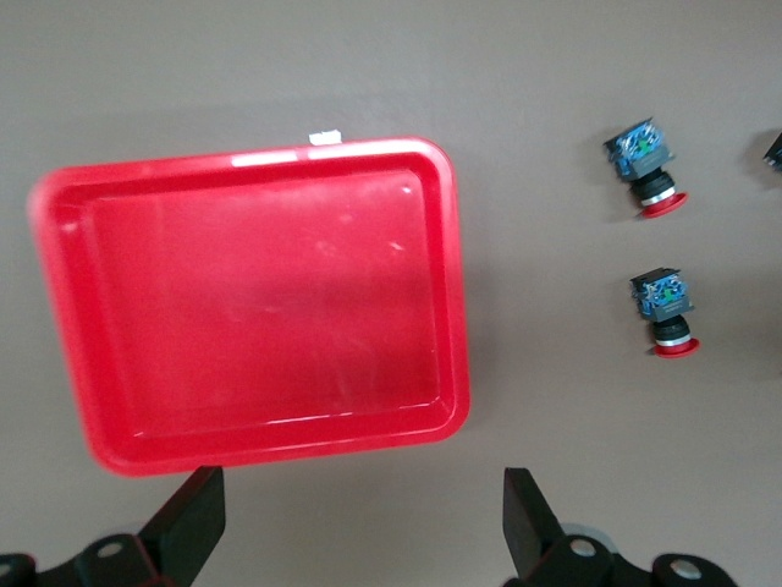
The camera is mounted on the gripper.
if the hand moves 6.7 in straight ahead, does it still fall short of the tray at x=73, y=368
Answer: Yes.
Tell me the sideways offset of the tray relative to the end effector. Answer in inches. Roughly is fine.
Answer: 10 in left.
